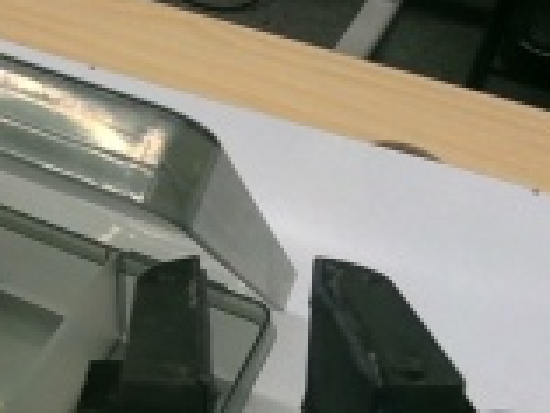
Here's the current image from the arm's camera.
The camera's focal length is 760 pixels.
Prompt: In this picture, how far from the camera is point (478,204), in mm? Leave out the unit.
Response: 313

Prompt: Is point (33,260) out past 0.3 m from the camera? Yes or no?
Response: No

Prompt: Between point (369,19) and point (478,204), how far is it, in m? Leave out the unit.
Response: 1.387

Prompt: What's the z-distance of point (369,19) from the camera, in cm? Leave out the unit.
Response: 164.2

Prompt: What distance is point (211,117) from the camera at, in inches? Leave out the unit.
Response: 13.3

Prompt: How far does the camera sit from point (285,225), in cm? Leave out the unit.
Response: 29.4

